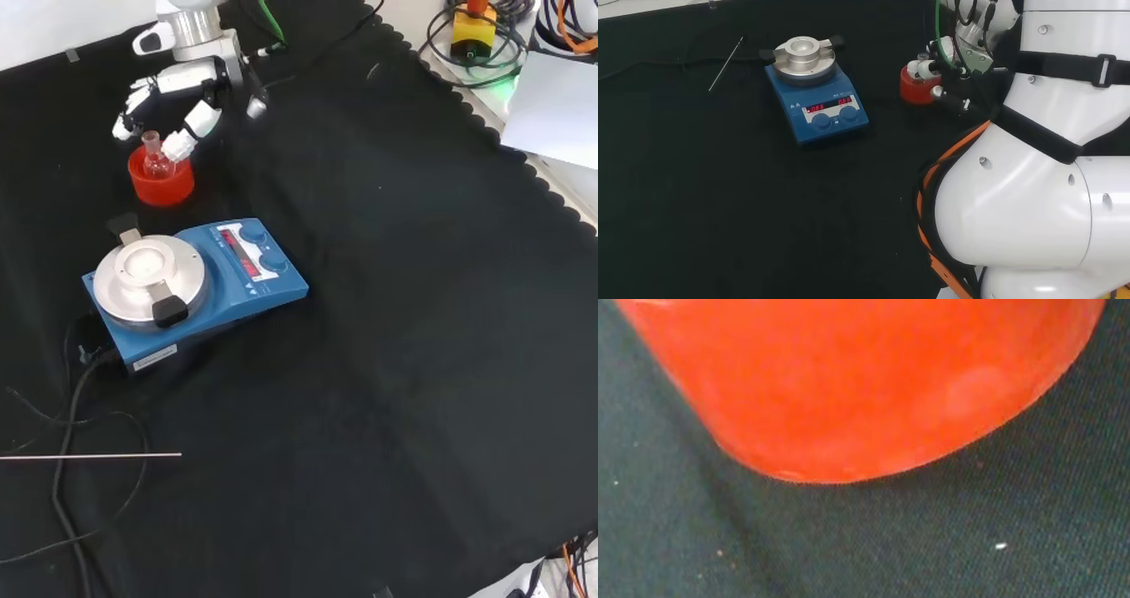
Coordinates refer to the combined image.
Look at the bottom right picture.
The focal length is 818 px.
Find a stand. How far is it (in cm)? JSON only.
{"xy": [874, 337], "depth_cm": 13.1}
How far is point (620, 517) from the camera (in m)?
0.182
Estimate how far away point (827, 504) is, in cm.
15.8
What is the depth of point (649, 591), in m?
0.165
